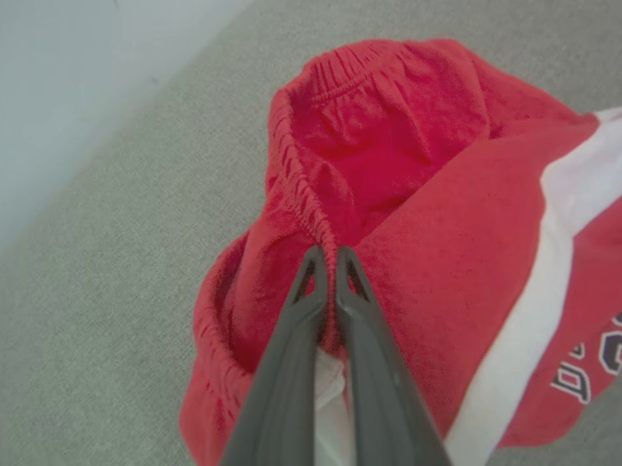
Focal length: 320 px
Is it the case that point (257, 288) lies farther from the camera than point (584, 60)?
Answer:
no
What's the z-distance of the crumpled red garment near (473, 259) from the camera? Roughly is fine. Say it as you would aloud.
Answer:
four inches
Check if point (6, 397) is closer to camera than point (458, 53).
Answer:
no
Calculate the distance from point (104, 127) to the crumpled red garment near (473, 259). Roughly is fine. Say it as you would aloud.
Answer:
eighteen inches
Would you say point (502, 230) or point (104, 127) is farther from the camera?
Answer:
point (104, 127)
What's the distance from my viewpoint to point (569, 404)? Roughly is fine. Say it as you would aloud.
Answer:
four inches
